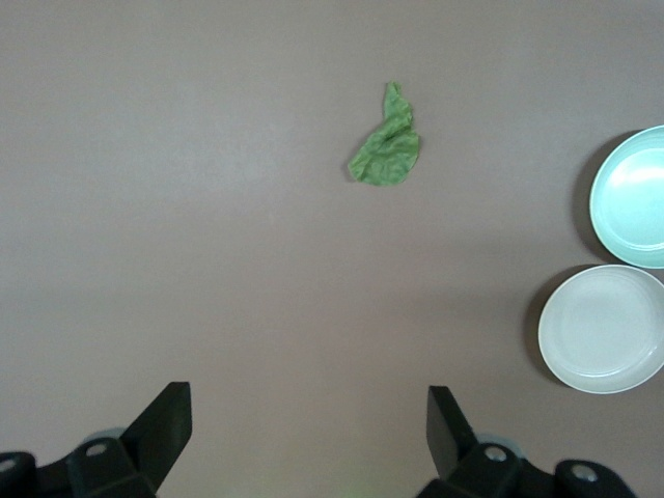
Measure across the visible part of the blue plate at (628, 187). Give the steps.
Actual size ~ 17.1 cm
Opposite edges: (627, 139), (627, 261)
Size in pixels = 261 - 139 = 122 px
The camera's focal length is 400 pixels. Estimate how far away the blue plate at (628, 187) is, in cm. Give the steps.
Depth = focal length * actual size / size in pixels = 400 * 17.1 / 122 = 56.1 cm
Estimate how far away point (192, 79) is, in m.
0.58
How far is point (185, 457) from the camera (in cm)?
68.4
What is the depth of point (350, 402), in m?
0.65
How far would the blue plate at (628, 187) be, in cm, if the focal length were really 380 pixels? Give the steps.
Depth = focal length * actual size / size in pixels = 380 * 17.1 / 122 = 53.3 cm
